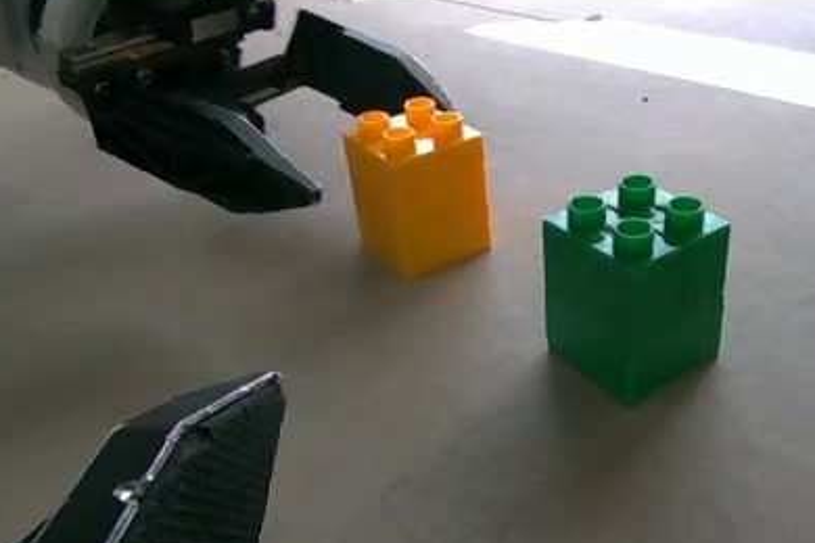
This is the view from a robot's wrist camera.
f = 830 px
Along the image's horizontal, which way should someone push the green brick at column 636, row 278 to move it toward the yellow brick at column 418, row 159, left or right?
Left.
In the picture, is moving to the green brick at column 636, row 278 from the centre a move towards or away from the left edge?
Away from.
